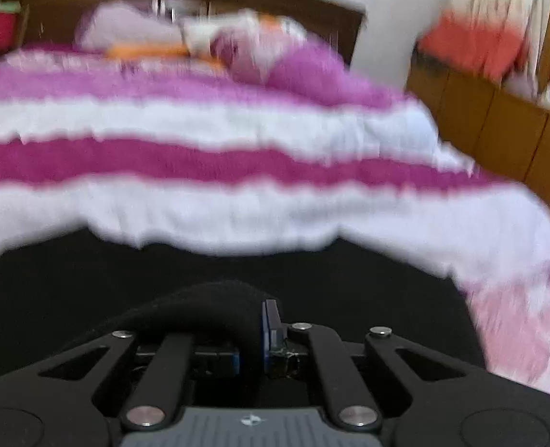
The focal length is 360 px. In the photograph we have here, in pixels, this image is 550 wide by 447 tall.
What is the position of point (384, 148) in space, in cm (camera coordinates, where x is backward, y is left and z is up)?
(-73.5, -23.4, 16.0)

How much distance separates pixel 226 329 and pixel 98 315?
16.2 cm

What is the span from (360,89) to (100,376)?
98.4 cm

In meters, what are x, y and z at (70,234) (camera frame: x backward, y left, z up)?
(-0.279, 0.178, -0.010)

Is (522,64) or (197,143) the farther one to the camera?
(522,64)

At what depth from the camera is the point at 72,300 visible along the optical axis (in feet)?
0.74

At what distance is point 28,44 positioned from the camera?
1.32m

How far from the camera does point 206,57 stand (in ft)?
3.92

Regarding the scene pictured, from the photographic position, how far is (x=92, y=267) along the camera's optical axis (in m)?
0.26

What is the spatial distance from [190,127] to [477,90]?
1754mm

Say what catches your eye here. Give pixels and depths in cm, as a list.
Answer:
- black garment (350, 294): 30.5 cm

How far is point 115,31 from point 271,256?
159.7 centimetres

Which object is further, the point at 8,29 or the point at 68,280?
the point at 8,29

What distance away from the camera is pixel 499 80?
1.60 metres

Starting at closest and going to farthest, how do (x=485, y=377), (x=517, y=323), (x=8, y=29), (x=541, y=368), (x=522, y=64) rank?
(x=485, y=377)
(x=541, y=368)
(x=517, y=323)
(x=8, y=29)
(x=522, y=64)

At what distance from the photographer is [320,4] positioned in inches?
70.46

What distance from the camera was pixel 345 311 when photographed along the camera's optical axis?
285 mm

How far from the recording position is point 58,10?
1.33 metres
